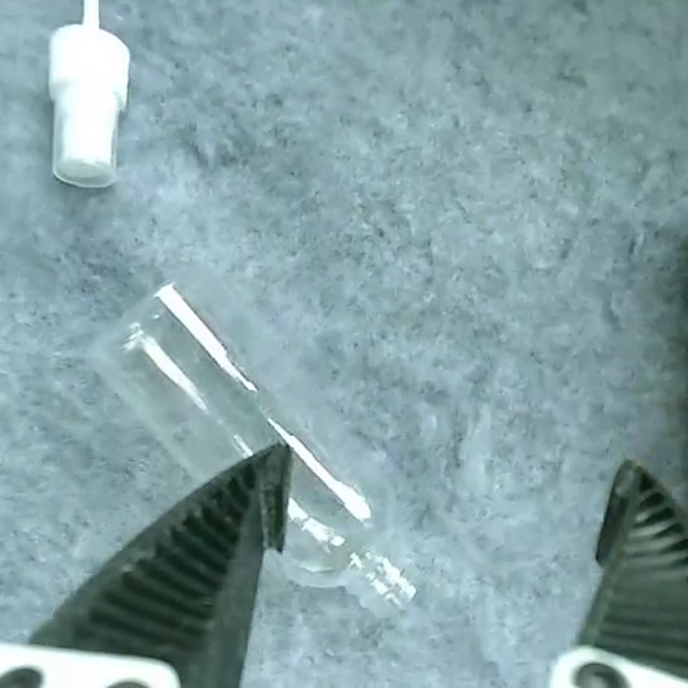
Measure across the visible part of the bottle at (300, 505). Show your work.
Real size ≈ 12.6 cm
Endpoints: (124, 319), (398, 608)
Apparent size = sqrt((398 - 124)^2 + (608 - 319)^2) = 398 px
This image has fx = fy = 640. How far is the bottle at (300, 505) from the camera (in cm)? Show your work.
Distance = focal length * real size / apparent size = 640 * 12.6 / 398 = 20.3 cm
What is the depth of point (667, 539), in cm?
9.7
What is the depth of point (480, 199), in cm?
22.2
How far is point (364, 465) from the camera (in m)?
0.208
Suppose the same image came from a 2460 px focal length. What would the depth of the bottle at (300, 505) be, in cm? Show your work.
Distance = focal length * real size / apparent size = 2460 * 12.6 / 398 = 77.9 cm
